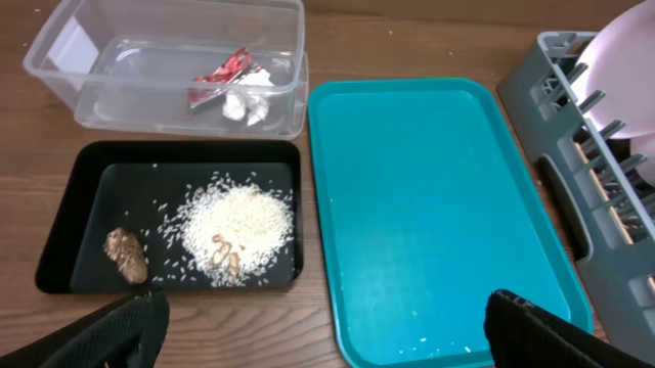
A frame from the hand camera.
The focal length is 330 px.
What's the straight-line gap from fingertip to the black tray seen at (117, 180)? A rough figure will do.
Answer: Approximately 43 cm
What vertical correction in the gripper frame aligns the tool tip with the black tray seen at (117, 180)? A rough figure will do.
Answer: Down by 11 cm
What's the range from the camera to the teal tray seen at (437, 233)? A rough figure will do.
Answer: Approximately 43 cm
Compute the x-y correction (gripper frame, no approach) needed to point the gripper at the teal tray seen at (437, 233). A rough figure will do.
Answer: Right by 14 cm / down by 18 cm
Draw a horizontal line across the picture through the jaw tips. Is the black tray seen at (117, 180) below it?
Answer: No
